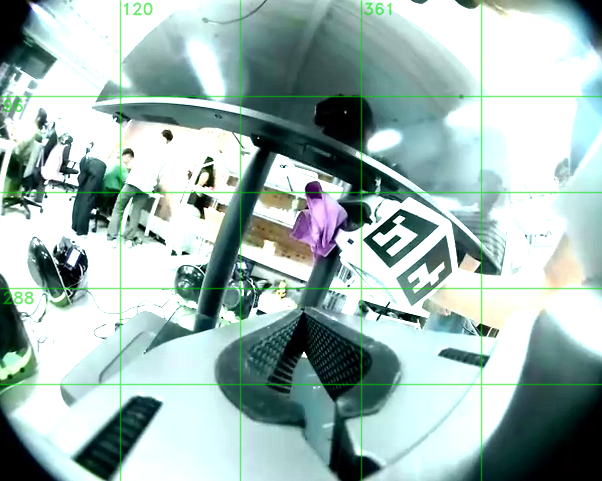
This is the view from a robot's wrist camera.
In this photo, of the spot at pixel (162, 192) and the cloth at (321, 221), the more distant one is the spot at pixel (162, 192).
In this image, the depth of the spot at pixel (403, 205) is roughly 13cm.
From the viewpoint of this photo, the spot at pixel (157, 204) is 203cm away.
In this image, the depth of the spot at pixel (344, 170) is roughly 22cm.
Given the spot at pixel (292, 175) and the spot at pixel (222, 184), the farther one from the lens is the spot at pixel (222, 184).
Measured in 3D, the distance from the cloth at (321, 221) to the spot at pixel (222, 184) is 234cm.
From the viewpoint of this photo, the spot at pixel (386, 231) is 13cm away.
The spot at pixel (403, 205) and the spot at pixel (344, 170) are 12cm apart.
